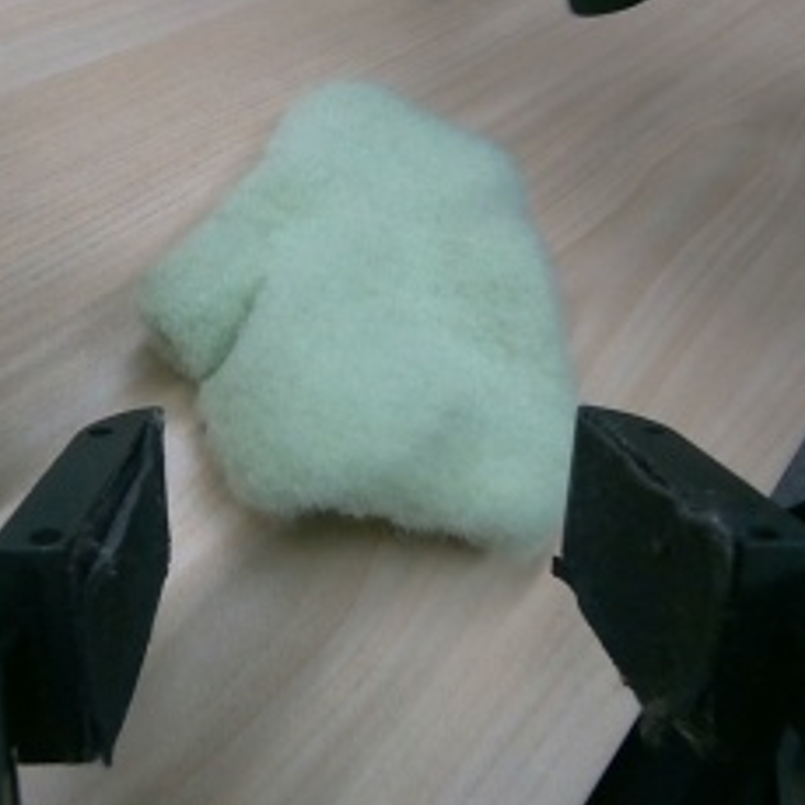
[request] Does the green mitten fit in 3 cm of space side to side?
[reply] no
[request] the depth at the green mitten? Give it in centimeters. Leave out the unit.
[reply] 14.2
